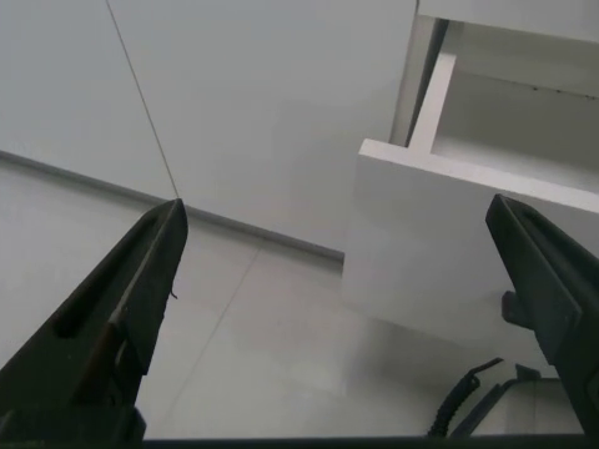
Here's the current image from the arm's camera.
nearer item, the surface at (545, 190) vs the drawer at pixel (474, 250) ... surface at (545, 190)
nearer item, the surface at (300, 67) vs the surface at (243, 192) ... surface at (300, 67)
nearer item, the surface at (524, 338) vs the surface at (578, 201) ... surface at (578, 201)
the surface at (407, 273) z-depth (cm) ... 34.8
